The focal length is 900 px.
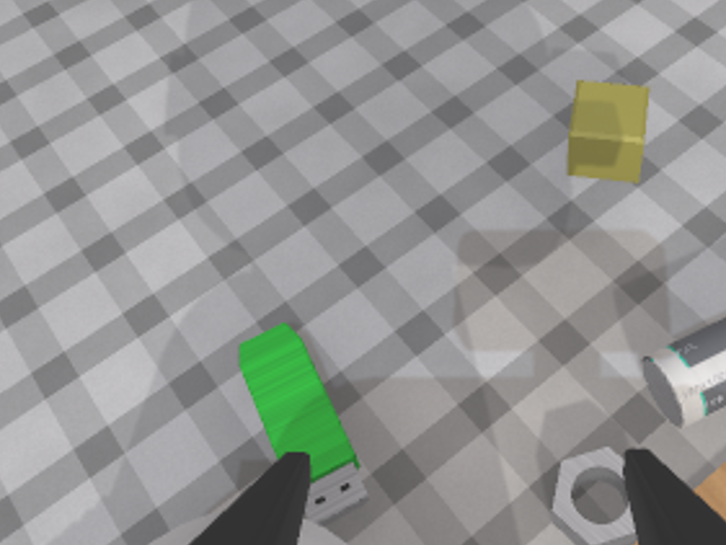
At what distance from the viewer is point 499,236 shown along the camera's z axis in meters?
0.249

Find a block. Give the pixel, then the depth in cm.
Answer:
(608, 130), 23.6 cm

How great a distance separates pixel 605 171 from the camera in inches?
9.75

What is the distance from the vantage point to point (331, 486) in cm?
21.5

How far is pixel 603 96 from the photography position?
9.51 inches

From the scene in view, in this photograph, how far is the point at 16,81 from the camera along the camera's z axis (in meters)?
0.310

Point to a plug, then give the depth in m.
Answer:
(303, 419), 0.221 m

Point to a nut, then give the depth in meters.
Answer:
(572, 523), 0.198 meters
